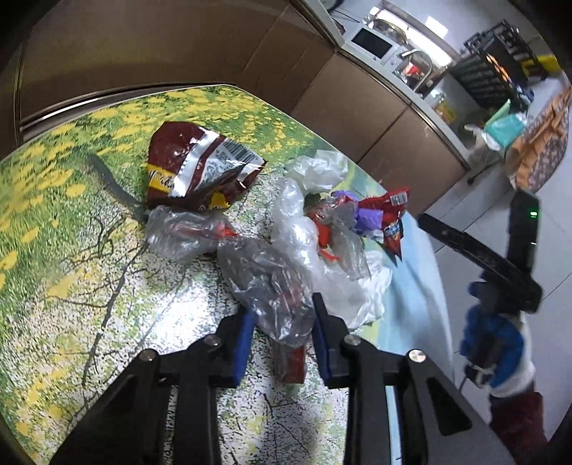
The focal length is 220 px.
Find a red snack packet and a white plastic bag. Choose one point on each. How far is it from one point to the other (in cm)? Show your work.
Red snack packet: at (389, 211), depth ≈ 26.3 cm
White plastic bag: at (317, 168), depth ≈ 20.9 cm
Offset in the image plane ≈ 11.0 cm
Depth offset = 26.3 - 20.9 = 5.4 cm
Total distance = √(offset in the image plane² + depth offset²) = √(11.0² + 5.4²) = 12.3 cm
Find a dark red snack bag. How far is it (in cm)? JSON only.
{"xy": [193, 168], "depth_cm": 13.1}
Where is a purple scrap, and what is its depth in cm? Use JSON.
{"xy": [364, 215], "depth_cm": 22.3}
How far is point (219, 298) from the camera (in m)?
0.124
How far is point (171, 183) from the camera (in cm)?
11.9
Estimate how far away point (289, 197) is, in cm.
16.4
